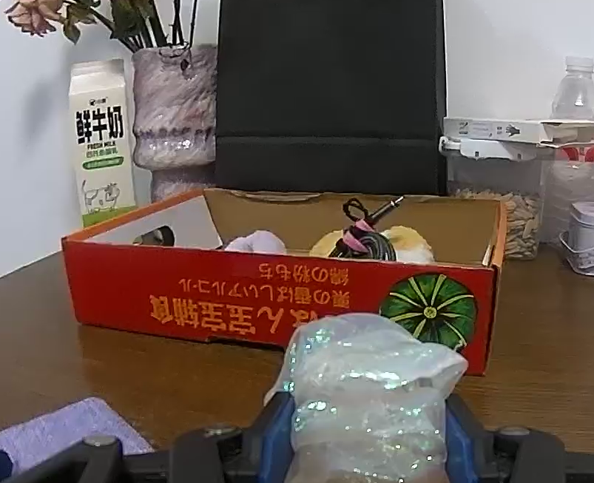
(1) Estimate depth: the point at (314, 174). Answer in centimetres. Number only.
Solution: 58.7
